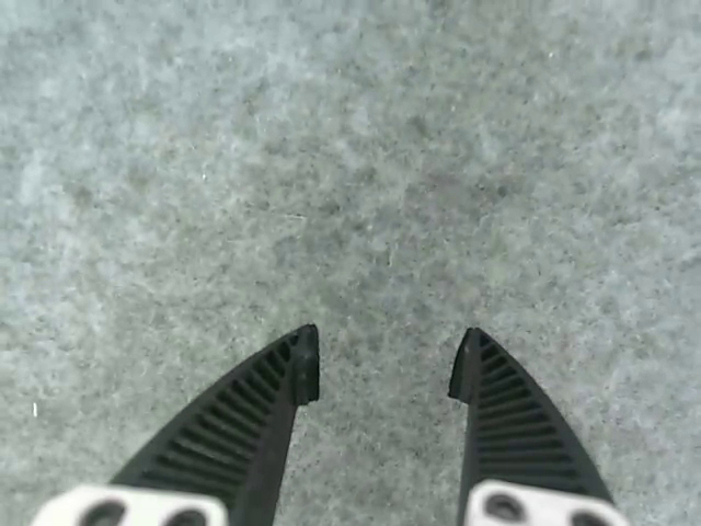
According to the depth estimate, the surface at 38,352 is 5.5 inches from the camera.
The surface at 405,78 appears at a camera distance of 5.5 inches.
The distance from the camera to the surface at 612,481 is 5.7 inches.
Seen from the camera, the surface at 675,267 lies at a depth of 5.6 inches.
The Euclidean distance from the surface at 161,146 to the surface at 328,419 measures 3.6 inches.
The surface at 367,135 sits 5.5 inches from the camera.
